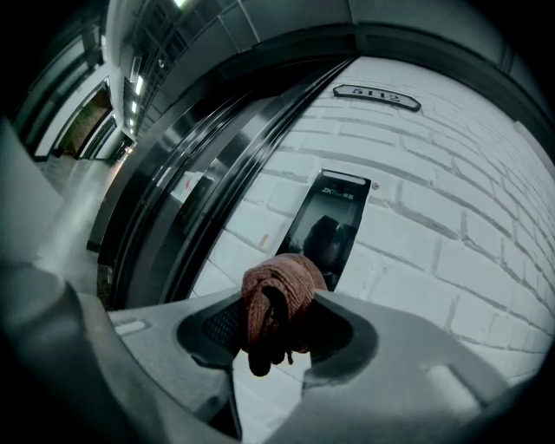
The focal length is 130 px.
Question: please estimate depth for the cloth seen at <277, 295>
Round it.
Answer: 7 centimeters.

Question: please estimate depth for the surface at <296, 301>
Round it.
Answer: 8 centimeters.

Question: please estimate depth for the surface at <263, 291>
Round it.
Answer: 8 centimeters.

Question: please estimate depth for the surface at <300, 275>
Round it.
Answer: 8 centimeters.

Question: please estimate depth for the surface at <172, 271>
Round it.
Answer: 17 centimeters.

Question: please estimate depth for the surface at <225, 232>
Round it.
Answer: 21 centimeters.

